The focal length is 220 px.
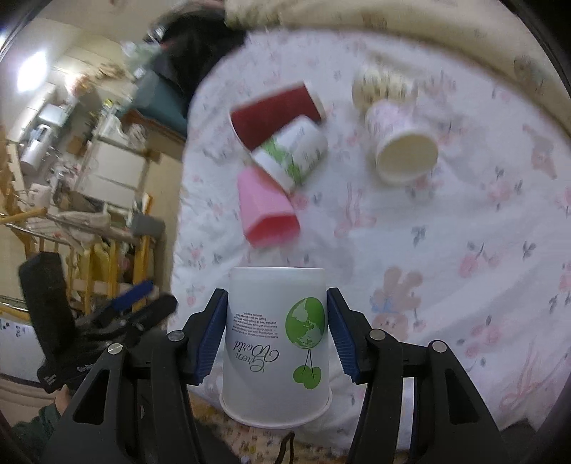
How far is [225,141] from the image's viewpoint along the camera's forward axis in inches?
15.97

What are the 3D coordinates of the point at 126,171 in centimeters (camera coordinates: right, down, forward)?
(-176.6, -78.0, 205.9)

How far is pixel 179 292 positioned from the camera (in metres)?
0.36

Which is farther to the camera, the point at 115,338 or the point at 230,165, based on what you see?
the point at 230,165

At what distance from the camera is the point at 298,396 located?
0.09 metres

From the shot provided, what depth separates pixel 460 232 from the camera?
0.16m

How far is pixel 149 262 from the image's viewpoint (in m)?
1.49

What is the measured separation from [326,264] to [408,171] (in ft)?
0.45

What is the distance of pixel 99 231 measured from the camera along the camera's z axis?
1131 millimetres

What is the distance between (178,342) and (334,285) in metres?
0.19

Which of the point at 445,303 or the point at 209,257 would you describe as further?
the point at 209,257

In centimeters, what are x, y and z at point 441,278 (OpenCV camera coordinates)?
(15.4, 3.8, 16.0)

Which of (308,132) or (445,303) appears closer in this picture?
(445,303)

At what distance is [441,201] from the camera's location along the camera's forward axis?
6.89 inches

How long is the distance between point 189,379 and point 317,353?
0.06m

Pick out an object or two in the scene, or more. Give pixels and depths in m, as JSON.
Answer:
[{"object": "white paper cup", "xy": [275, 343], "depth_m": 0.089}, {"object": "floral bedsheet", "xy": [446, 232], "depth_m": 0.167}]

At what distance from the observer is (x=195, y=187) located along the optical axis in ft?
1.37

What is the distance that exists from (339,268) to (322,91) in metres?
0.29
